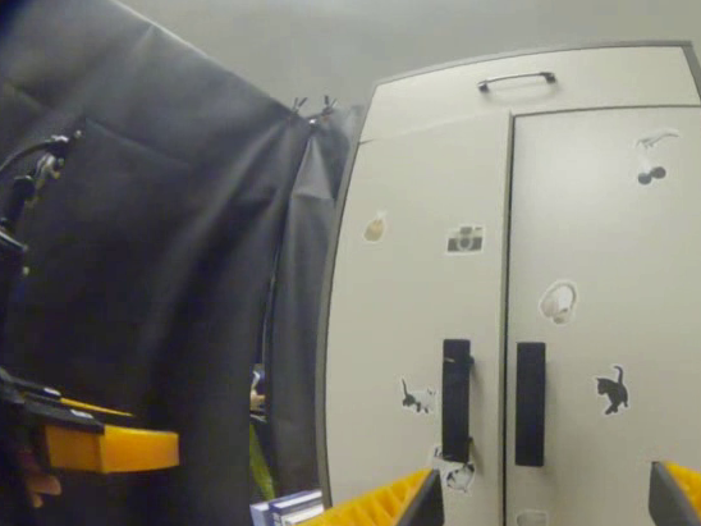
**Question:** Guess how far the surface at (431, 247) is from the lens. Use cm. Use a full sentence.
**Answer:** The distance between the lens and the surface at (431, 247) is 49.8 cm.

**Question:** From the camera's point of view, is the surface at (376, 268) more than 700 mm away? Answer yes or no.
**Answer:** no

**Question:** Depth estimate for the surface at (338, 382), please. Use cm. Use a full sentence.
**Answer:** The camera sees the surface at (338, 382) at a depth of 52.2 cm.

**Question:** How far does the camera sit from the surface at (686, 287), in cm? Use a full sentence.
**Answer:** The surface at (686, 287) has a depth from the camera of 30.6 cm.

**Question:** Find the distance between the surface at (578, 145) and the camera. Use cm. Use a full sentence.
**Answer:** In camera coordinates, the surface at (578, 145) has a depth of 43.1 cm.

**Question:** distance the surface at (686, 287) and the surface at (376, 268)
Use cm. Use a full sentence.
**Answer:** The 3D distance between the surface at (686, 287) and the surface at (376, 268) comes to 37.5 cm.

